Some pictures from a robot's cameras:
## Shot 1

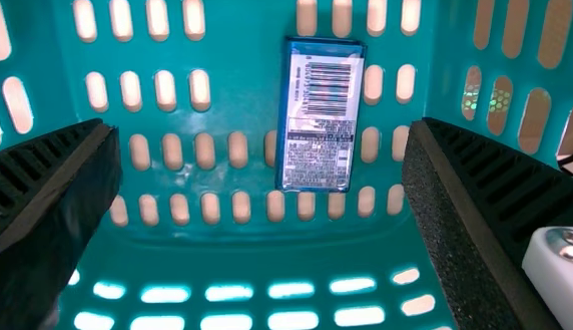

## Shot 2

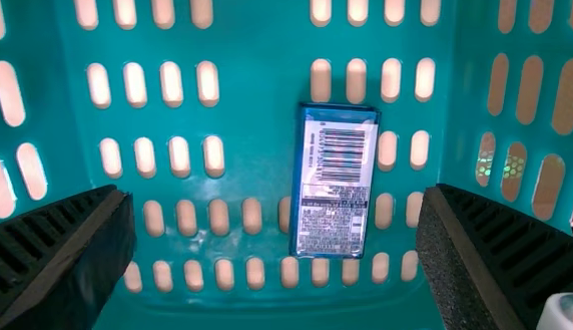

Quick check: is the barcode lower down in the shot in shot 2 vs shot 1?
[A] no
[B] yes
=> [B] yes
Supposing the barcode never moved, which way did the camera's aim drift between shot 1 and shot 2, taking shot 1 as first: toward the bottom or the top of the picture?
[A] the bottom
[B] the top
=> [B] the top
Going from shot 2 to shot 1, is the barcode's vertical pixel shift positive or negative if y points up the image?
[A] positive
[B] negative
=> [A] positive
